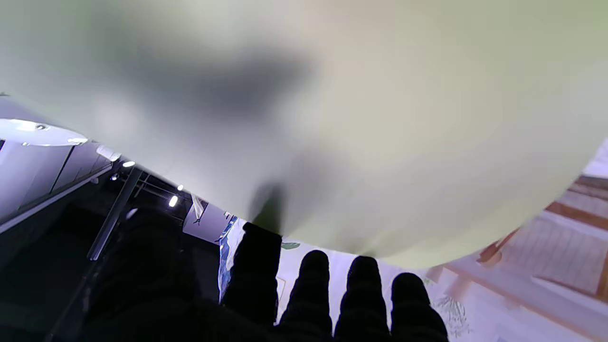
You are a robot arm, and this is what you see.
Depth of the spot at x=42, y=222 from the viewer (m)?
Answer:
3.722 meters
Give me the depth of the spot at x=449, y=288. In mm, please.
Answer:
546 millimeters
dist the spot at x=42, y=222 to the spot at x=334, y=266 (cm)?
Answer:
485.6 centimeters
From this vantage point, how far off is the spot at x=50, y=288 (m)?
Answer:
2.942 meters
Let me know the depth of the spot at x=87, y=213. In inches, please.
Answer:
172.5 inches
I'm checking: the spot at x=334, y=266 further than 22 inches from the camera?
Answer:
Yes
